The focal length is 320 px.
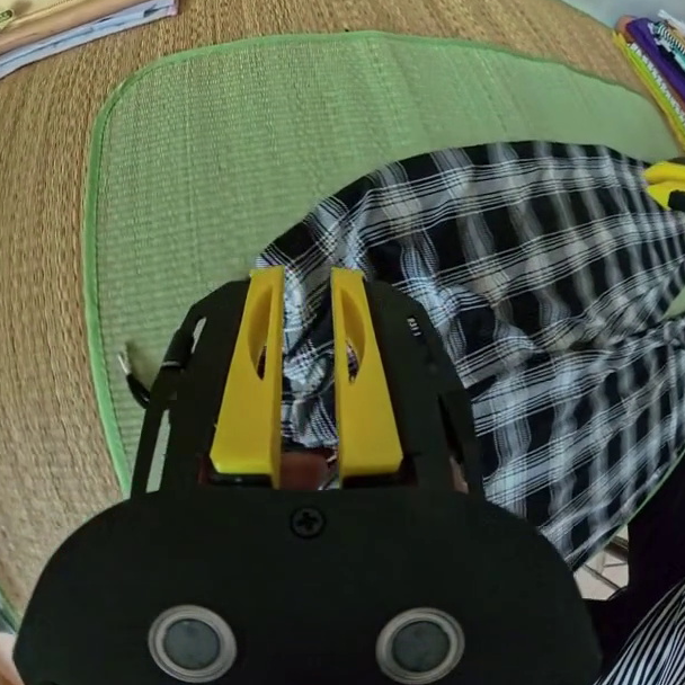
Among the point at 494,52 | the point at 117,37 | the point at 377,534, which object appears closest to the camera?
the point at 377,534

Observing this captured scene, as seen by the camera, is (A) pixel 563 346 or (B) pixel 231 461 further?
(A) pixel 563 346

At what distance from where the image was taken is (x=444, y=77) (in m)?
0.25

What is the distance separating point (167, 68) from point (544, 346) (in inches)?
17.32

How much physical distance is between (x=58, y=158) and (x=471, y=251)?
37.8 centimetres

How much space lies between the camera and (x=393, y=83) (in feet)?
0.78

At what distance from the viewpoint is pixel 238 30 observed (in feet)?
0.68

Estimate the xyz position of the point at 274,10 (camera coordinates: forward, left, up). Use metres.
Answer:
(0.213, 0.065, 0.354)

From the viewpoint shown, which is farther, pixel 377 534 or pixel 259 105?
pixel 259 105

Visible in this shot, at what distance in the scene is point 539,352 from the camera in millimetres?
253

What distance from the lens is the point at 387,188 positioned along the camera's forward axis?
22.7 cm

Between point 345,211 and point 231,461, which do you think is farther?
point 345,211

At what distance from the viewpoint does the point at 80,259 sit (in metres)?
0.18

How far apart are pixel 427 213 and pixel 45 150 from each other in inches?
14.02

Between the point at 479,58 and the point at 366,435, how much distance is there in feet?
1.43

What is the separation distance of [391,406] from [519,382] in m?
0.22

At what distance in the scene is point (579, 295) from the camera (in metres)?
0.27

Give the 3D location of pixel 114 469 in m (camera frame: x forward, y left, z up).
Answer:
(0.193, 0.166, -0.104)

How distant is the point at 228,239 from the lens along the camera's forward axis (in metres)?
0.21

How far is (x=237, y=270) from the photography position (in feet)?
0.70

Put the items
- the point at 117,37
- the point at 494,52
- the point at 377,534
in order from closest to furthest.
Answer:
the point at 377,534, the point at 117,37, the point at 494,52

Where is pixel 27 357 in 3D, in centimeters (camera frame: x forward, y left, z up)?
(17.6, 24.9, -2.6)

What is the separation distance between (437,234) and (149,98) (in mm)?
284
